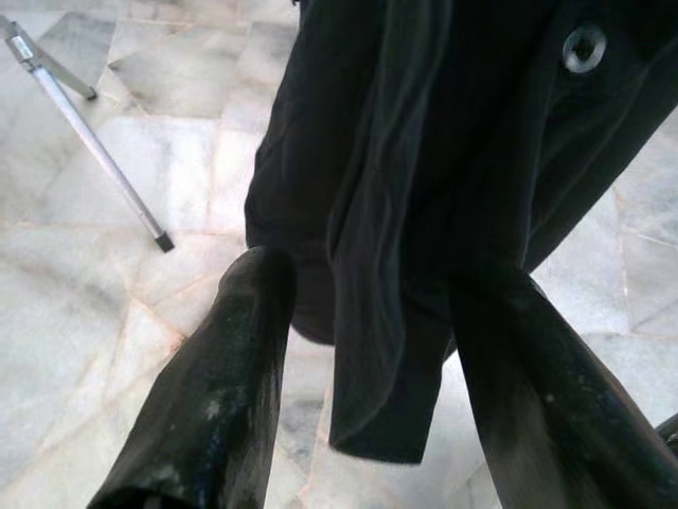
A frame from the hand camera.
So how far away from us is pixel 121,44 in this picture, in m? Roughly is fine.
I'd say 1.03 metres.
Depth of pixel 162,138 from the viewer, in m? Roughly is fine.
Depth: 0.91 metres.
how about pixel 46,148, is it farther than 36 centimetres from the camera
Yes.
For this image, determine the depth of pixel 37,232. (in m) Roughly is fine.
About 0.82 metres.
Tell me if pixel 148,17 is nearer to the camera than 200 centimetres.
Yes.
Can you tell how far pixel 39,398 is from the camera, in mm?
Roughly 700 millimetres from the viewpoint.
